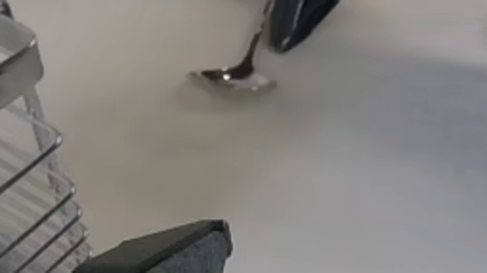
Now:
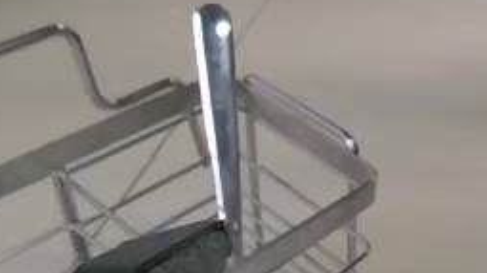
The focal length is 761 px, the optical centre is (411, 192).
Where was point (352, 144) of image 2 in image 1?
out of view
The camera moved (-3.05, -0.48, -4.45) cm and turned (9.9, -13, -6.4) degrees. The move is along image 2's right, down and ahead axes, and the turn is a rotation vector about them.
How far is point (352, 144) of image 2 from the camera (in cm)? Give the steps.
In image 1: out of view, so can't triangulate
Depth ≈ 23.9 cm
